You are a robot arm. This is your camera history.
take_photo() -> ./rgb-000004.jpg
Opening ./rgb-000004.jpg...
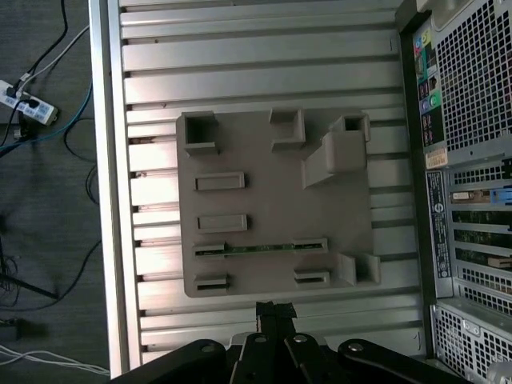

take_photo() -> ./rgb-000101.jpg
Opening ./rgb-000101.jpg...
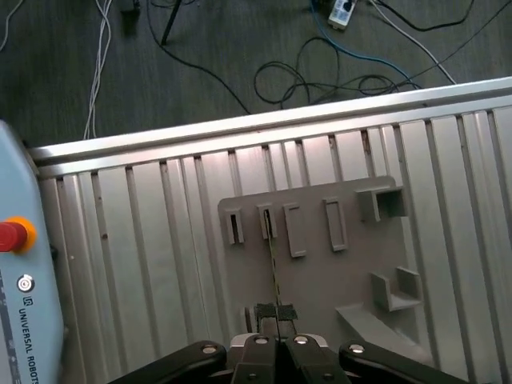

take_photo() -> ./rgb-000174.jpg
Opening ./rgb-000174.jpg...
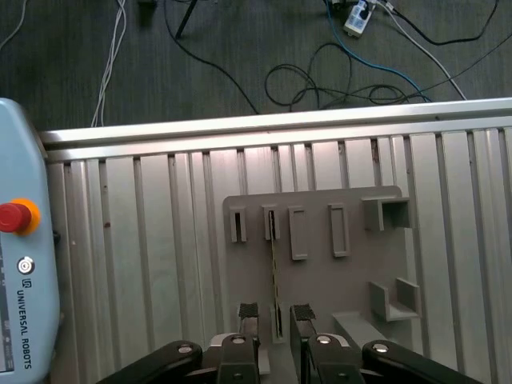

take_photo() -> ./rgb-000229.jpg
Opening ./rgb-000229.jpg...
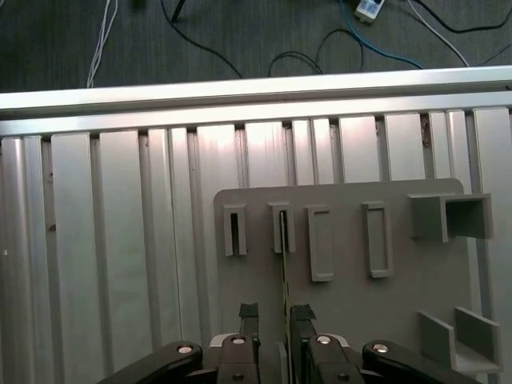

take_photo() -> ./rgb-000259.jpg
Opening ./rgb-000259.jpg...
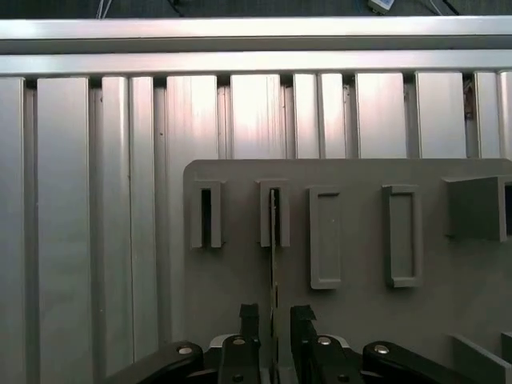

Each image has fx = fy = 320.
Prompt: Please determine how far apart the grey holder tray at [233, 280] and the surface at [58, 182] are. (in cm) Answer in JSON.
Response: {"result_cm": 12.3}

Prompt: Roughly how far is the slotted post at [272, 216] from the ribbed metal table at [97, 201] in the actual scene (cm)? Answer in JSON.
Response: {"result_cm": 11.1}

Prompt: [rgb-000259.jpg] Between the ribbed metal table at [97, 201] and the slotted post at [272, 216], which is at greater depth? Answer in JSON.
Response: {"result": "ribbed metal table"}

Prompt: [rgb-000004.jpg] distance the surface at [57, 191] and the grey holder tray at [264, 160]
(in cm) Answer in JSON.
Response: {"result_cm": 112.5}

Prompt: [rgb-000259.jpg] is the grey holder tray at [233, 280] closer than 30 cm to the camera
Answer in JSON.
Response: {"result": true}

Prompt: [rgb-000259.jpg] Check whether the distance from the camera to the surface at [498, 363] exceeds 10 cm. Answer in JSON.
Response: {"result": true}

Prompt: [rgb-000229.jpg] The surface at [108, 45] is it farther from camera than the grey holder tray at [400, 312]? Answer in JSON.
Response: {"result": true}

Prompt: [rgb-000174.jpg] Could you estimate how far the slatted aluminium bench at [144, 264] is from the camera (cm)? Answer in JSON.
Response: {"result_cm": 36.1}

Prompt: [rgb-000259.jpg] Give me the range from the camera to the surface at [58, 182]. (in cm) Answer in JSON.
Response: {"result_cm": 19.4}

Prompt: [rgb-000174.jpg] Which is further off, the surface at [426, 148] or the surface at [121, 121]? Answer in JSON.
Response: {"result": "surface at [121, 121]"}

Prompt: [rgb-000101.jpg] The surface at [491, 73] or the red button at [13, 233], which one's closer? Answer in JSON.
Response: {"result": "red button at [13, 233]"}

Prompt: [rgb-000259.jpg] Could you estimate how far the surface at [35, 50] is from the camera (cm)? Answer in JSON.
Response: {"result_cm": 19.7}

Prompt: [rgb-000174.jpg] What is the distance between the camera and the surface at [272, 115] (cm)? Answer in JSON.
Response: {"result_cm": 37.1}

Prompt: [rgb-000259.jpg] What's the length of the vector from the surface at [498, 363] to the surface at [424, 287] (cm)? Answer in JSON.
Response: {"result_cm": 4.8}

